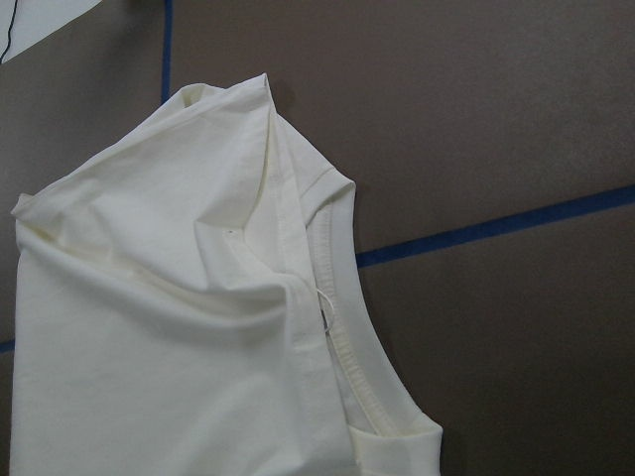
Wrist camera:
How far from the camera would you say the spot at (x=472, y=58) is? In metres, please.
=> ~0.310 metres
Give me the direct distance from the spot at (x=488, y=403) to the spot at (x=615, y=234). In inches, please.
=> ~4.4 inches
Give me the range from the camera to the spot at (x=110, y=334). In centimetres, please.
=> ~37.4 centimetres
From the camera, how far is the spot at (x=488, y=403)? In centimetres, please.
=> ~24.2 centimetres
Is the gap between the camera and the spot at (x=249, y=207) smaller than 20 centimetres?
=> No
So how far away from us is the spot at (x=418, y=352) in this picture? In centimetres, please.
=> ~26.6 centimetres
